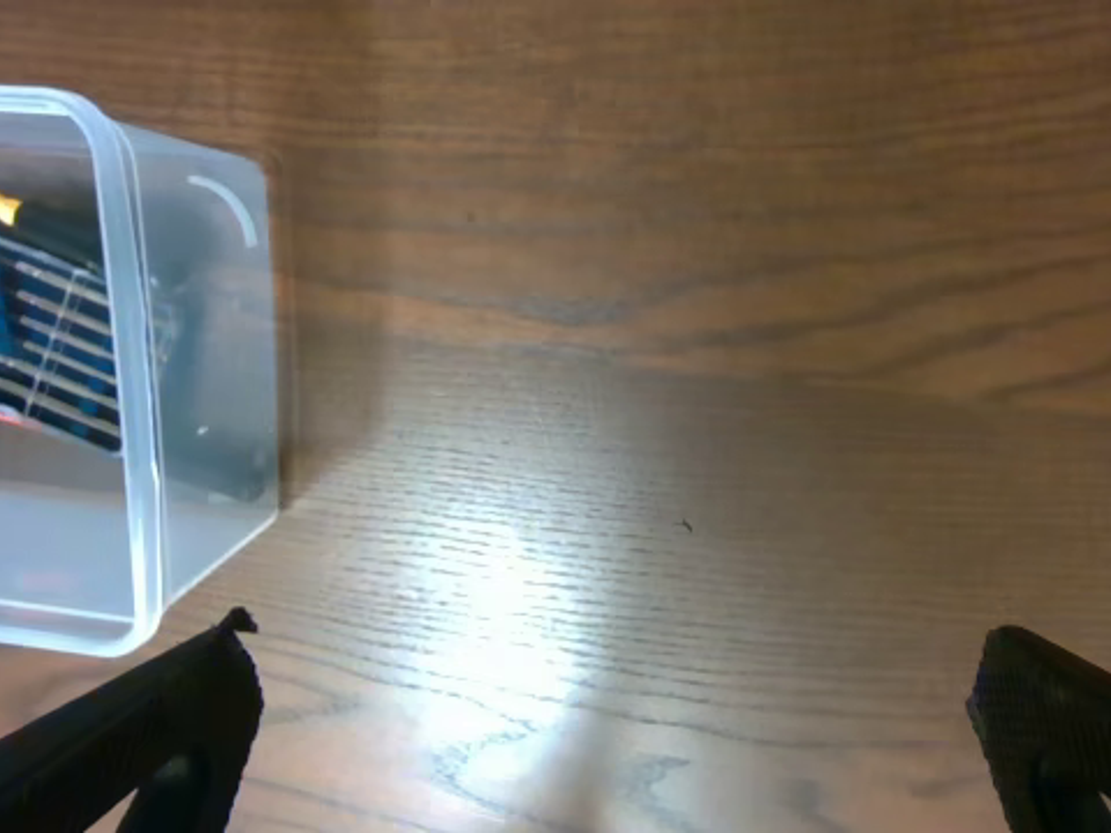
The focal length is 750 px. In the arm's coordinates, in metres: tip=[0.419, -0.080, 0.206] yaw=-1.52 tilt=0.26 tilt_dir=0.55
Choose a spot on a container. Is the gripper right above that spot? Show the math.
Container: at (52, 533)
Where the gripper would land: (681, 395)
Error right in the picture ≈ -0.310 m
Error up in the picture ≈ -0.079 m
Picture right, in the arm's axes = (cos(yaw), sin(yaw)) = (cos(-1.52), sin(-1.52)) = (0.051, -0.999)
Picture up, in the arm's axes = (-sin(yaw), cos(yaw)) = (0.999, 0.051)
Move = error right · picture right + error up · picture up = -0.310 · (0.051, -0.999) + (-0.079) · (0.999, 0.051) = (-0.095, 0.306) m
Target = tip + move = (0.419, -0.080) + (-0.095, 0.306) = (0.324, 0.226) m
Length of the move = √((-0.095)² + 0.306²) = 0.320 m
Lined up (within 0.02 m)? 0.320 ≥ 0.02, so no
